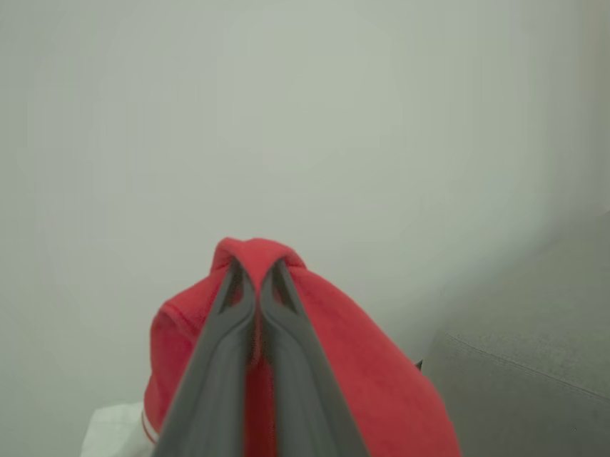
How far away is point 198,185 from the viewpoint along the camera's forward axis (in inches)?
22.86

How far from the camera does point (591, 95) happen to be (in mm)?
1208

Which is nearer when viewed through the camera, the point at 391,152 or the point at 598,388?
the point at 598,388

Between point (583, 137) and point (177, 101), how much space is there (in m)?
1.31

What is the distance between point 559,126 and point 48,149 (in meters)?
1.35

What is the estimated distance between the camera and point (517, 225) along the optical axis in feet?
3.55

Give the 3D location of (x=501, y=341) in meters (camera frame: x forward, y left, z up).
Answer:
(0.538, -0.281, -0.162)

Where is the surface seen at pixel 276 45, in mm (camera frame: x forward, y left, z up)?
(616, 51, 332)

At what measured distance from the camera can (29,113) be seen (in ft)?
1.43

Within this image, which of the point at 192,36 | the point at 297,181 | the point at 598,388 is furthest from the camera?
the point at 297,181

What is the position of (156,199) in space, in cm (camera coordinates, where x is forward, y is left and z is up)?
(54.8, 24.4, 4.6)

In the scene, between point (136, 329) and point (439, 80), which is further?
point (439, 80)

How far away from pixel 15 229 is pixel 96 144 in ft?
0.56

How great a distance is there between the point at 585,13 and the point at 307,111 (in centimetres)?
108.9

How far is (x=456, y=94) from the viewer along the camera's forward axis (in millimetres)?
866

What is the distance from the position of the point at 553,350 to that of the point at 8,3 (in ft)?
2.84

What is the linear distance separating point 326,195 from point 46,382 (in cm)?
58.3

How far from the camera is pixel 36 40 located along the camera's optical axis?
0.43 meters

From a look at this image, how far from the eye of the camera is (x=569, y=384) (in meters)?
0.45

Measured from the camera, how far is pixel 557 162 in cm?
115.4

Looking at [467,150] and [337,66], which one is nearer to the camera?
[337,66]

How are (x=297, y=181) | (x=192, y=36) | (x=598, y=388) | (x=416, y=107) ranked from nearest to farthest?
(x=598, y=388)
(x=192, y=36)
(x=297, y=181)
(x=416, y=107)

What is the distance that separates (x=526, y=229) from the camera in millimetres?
1114
